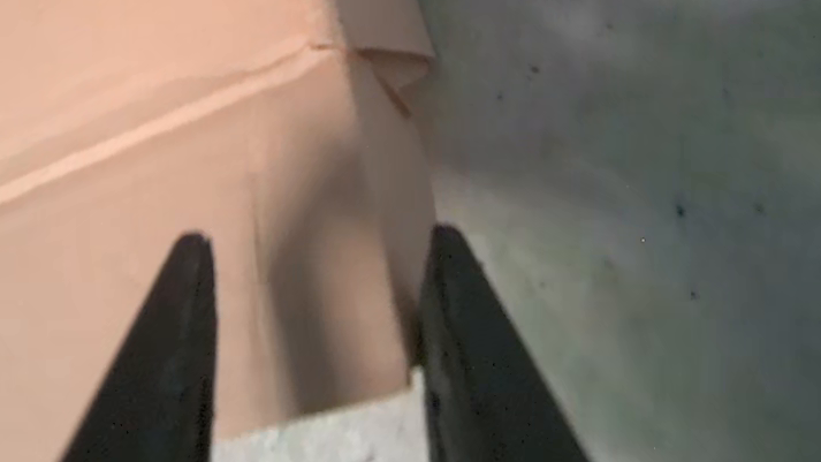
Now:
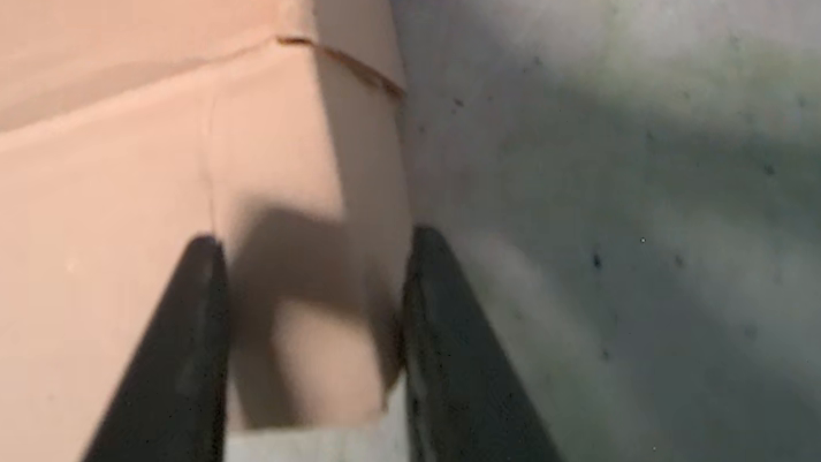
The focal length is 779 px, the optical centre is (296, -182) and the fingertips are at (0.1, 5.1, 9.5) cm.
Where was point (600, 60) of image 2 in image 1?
[672, 21]
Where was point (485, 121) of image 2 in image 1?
[562, 85]
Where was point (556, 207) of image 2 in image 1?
[637, 162]
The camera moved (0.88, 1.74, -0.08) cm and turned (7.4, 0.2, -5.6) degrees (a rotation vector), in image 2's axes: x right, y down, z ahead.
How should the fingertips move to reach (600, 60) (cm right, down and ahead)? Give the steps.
Match in image 1: (672, 21)
Lens distortion: small
With the camera's turn undone = (672, 21) rotated by (-7.4, -0.2, 5.6) degrees = (659, 170)
Shift in y = 170 - 60 = 110 px
Pixels from centre = 170 - (-182) = 352 px
Depth = (focal length * move down - pixels from centre * move ahead) / shift = (779 * 1.74 - 352 * (-0.08)) / 110 = (1355.46 - (-28.16)) / 110 = 1383.62 / 110 = 12.6 cm
Right of the camera ≈ 4.9 cm
Down from the camera ≈ 3.6 cm
Offset = (right, down, depth) - fingertips = (4.9, 3.6, 12.6) - (0.1, 5.1, 9.5) = (4.8, -1.5, 3.1) cm
Between the fingers? no
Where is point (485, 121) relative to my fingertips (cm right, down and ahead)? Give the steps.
Match in image 1: (562, 85)
Lens distortion: small
With the camera's turn undone = (562, 85) rotated by (-7.4, -0.2, 5.6) degrees = (540, 229)
Shift in y = 229 - 121 = 108 px
Pixels from centre = 229 - (-182) = 411 px
Depth = (focal length * move down - pixels from centre * move ahead) / shift = (779 * 1.74 - 411 * (-0.08)) / 108 = (1355.46 - (-32.88)) / 108 = 1388.34 / 108 = 12.9 cm
Right of the camera ≈ 3.1 cm
Down from the camera ≈ 4.7 cm
Offset = (right, down, depth) - fingertips = (3.1, 4.7, 12.9) - (0.1, 5.1, 9.5) = (3.0, -0.4, 3.4) cm
Between the fingers? no
